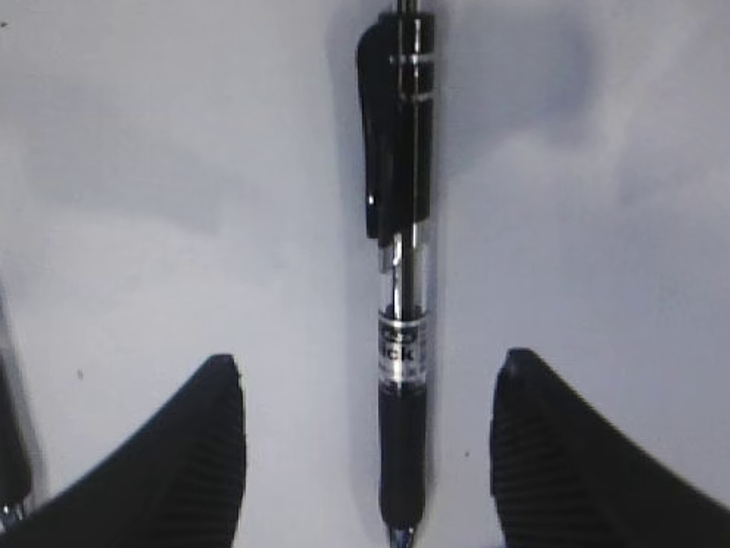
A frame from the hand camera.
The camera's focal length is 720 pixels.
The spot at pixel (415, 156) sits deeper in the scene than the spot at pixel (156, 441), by 2.2 inches.
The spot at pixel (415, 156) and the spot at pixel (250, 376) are 2.9 inches apart.
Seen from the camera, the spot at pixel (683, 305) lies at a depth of 6.4 inches.
